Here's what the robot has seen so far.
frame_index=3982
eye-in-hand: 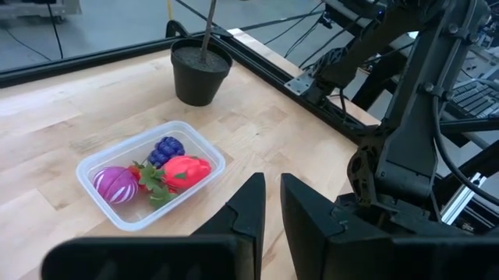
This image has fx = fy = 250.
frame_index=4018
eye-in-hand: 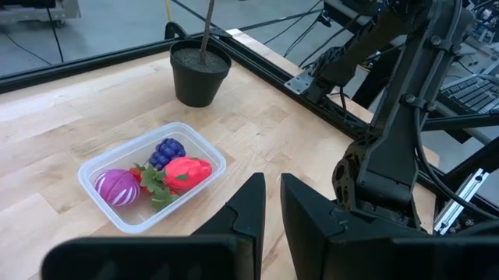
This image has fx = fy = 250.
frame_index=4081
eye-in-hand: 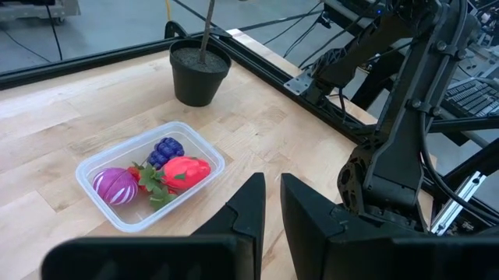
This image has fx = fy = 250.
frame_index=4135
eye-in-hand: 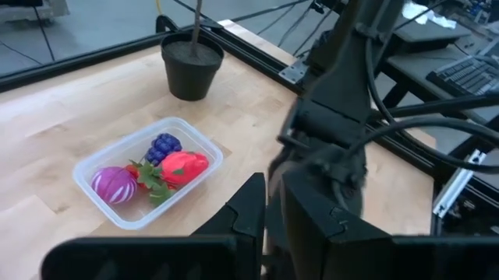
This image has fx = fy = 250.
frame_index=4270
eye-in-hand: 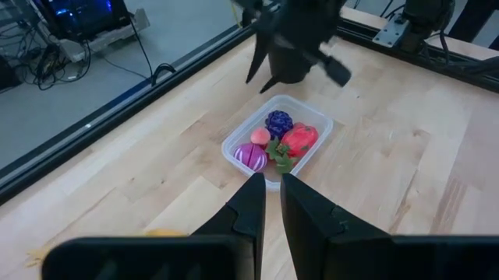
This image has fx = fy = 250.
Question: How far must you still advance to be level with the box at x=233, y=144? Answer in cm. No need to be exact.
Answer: 29

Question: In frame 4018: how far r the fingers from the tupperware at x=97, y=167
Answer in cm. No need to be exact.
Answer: 30

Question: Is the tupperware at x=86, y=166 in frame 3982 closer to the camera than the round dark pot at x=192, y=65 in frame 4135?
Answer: Yes.

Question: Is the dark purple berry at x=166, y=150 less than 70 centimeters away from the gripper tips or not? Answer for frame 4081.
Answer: Yes.

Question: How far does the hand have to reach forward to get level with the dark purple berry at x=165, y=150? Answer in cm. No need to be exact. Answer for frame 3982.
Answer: 25

